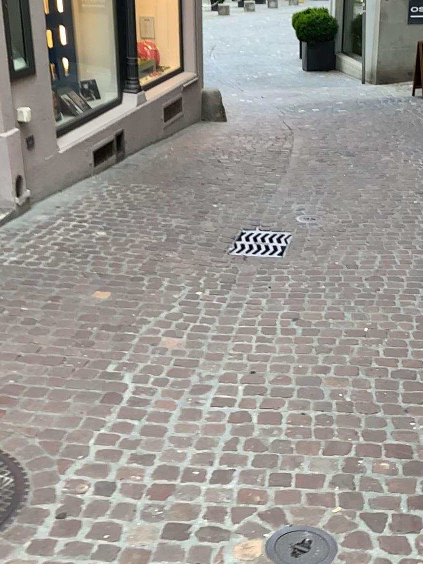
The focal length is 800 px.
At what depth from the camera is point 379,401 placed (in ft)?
10.7

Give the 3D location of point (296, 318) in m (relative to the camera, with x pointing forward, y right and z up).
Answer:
(4.18, 0.45, -0.19)

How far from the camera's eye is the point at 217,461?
288 centimetres

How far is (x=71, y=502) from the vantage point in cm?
265

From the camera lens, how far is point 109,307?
4.35 meters

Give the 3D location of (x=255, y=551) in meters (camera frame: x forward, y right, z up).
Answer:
(2.37, 0.13, -0.80)

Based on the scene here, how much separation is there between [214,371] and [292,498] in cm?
106

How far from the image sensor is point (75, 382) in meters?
3.49

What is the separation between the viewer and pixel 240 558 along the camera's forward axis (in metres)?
2.35

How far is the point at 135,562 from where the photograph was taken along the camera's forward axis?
235 cm

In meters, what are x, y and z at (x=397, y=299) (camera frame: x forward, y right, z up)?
(4.33, 1.02, -0.10)

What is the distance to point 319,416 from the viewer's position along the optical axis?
10.4ft

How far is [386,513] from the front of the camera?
2.51 meters
